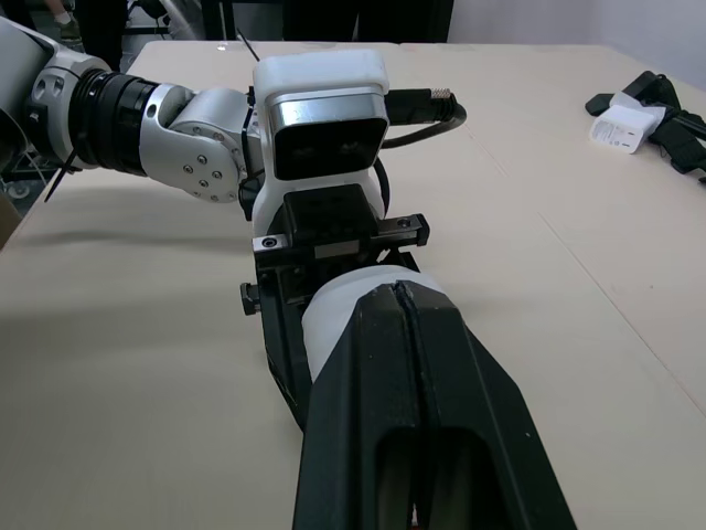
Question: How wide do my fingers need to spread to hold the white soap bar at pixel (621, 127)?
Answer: 5 cm.

